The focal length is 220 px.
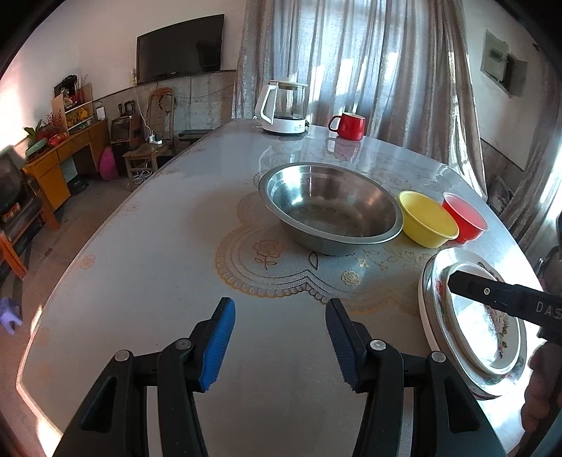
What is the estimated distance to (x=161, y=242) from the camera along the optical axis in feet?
0.769

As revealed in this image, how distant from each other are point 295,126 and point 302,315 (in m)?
0.552

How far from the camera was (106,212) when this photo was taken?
4.822 ft

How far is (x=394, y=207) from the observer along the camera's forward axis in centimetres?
23.9

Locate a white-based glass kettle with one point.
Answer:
[285,109]

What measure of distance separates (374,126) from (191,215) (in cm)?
180.0

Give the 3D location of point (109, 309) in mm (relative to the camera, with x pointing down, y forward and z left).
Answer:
(64, 161, 171)

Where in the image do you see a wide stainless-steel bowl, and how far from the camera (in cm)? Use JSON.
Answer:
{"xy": [330, 206], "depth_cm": 29.7}

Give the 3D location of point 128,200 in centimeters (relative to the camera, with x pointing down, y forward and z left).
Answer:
(-7.7, 29.6, 25.8)

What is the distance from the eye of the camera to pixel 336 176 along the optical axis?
0.968 ft

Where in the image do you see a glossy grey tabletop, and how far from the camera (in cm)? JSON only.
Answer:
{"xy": [148, 267], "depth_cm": 20.5}

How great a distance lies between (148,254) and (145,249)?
0.011 metres

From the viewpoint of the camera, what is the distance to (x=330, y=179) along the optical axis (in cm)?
29.5

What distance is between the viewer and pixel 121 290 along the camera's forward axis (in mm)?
178

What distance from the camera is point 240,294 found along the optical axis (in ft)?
0.641

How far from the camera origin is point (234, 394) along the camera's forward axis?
0.130 m

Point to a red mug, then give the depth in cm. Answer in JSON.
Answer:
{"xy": [348, 127], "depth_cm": 60.5}

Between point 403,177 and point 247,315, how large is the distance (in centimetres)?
50.3

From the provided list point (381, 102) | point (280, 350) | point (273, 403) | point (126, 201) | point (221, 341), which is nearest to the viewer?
point (221, 341)

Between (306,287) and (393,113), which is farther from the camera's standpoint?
(393,113)

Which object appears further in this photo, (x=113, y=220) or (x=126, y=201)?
(x=126, y=201)
